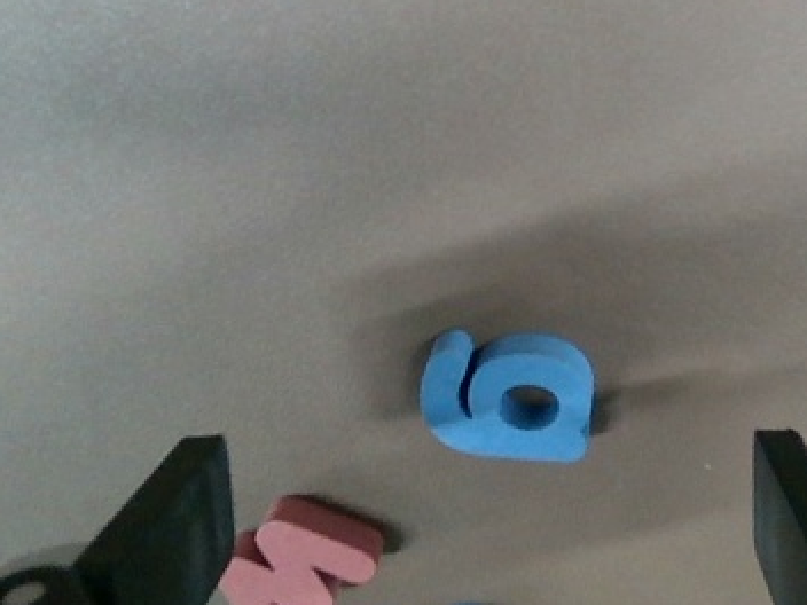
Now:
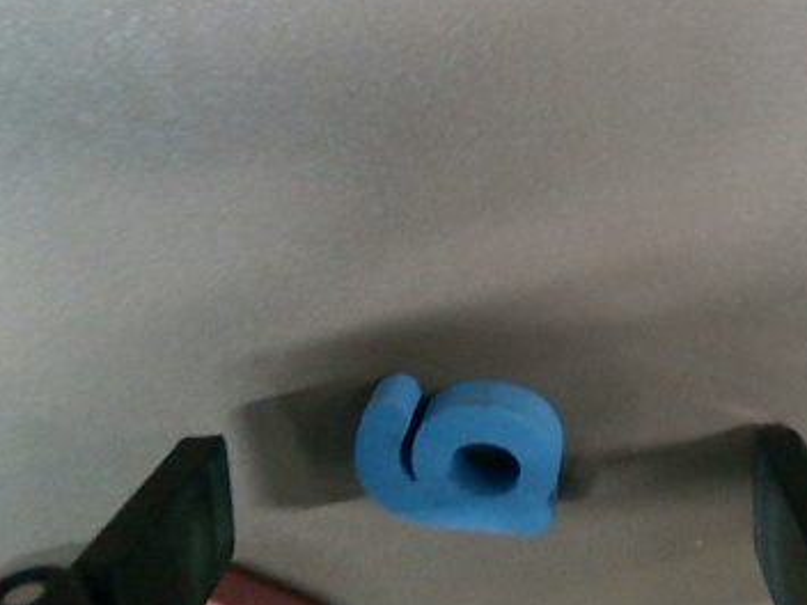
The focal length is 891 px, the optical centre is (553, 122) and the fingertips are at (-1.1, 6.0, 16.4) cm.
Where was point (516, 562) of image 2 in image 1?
[558, 483]
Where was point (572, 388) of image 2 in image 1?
[599, 334]
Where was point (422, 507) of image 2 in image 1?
[477, 440]
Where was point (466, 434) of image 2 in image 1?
[513, 378]
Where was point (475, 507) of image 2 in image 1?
[521, 439]
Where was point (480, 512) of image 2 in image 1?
[525, 442]
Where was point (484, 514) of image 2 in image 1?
[529, 444]
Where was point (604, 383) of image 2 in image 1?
[626, 329]
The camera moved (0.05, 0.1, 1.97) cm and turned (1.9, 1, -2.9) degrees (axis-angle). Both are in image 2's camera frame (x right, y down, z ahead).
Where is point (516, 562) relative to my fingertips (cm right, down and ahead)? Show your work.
In image 1: (558, 483)
Lens distortion: small
With the camera's turn undone = (558, 483) rotated by (-1.9, -1, 2.9) degrees = (523, 517)
Parallax in y = 517 - 562 = -45 px
Pixels from centre = 517 - 122 = 395 px
Depth = (focal length * move down - pixels from centre * move ahead) / parallax = (891 * 0.1 - 395 * 1.97) / (-45) = (89.1 - 778.15) / (-45) = -689.05 / (-45) = 15.3 cm
Right of the camera = (x - centre x) * depth / focal length = (516 - 553) * 15.3 / 891 = -0.6 cm
Down from the camera = (y - centre y) * depth / focal length = (562 - 122) * 15.3 / 891 = 7.6 cm
Offset = (right, down, depth) - fingertips = (-0.6, 7.6, 15.3) - (-1.1, 6.0, 16.4) = (0.5, 1.6, -1.1) cm
Would closing now pinch that exact spot? maybe
